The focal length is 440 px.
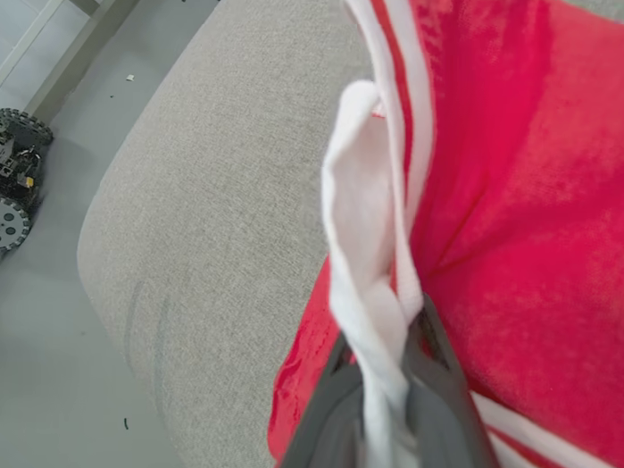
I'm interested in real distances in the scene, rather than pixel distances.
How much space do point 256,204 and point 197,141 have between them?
11.3 centimetres

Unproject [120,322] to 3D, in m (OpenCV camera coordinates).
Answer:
(-0.123, 0.058, 0.308)

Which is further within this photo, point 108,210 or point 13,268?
point 13,268

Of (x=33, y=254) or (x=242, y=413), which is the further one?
(x=33, y=254)

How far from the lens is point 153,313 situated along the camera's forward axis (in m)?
0.28

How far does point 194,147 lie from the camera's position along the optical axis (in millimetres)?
332

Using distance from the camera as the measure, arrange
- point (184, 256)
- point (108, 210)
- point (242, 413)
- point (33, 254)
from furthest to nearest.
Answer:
point (33, 254), point (108, 210), point (184, 256), point (242, 413)

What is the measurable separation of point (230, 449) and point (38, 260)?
1772mm

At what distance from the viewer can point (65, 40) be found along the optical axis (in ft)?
6.92

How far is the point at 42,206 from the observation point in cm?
188.6

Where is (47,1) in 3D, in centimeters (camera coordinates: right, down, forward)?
(-111.3, -98.8, 201.4)

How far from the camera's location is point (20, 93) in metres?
2.15

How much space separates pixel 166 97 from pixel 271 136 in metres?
0.21

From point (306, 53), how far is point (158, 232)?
15.4 centimetres

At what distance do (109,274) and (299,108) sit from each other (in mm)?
190

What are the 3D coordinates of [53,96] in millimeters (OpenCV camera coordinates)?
(-1145, -617, 2140)

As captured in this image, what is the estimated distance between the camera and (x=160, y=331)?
0.874 feet

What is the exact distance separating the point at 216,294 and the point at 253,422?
0.07 metres

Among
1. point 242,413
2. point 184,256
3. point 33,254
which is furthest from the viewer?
point 33,254

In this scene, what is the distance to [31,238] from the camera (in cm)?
185.3

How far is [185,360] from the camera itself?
239 millimetres

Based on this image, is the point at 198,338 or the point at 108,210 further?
the point at 108,210

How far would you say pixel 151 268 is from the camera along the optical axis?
30.0 centimetres
